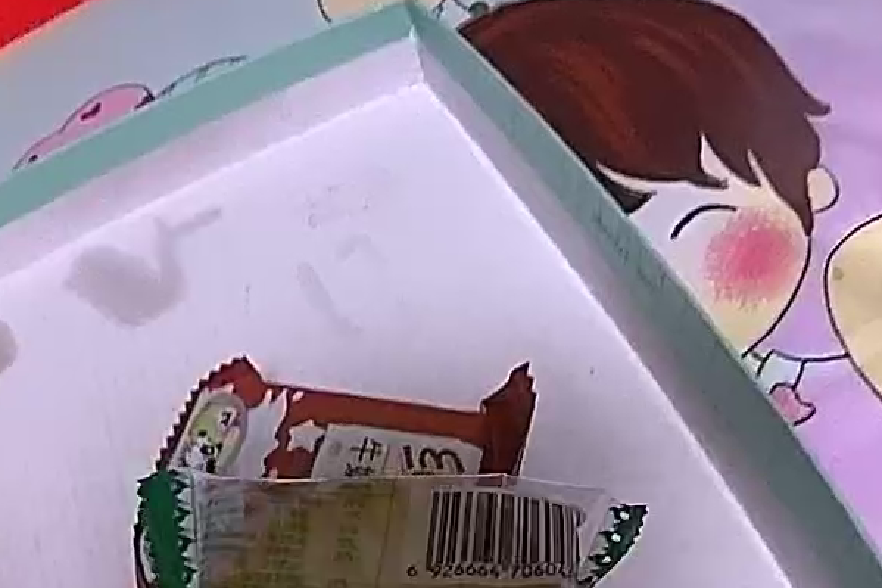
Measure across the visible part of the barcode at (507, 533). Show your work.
True size ≈ 2.1 cm
Endpoints: (427, 533), (577, 533)
Size in the image = 577 - 427 = 150 px
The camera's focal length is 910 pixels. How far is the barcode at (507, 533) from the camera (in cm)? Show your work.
Depth = focal length * true size / size in the image = 910 * 2.1 / 150 = 12.7 cm
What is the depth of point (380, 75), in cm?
26.2
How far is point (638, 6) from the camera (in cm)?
25.3
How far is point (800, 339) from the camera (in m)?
0.185
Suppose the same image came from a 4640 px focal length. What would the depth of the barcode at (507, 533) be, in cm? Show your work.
Depth = focal length * true size / size in the image = 4640 * 2.1 / 150 = 65.0 cm
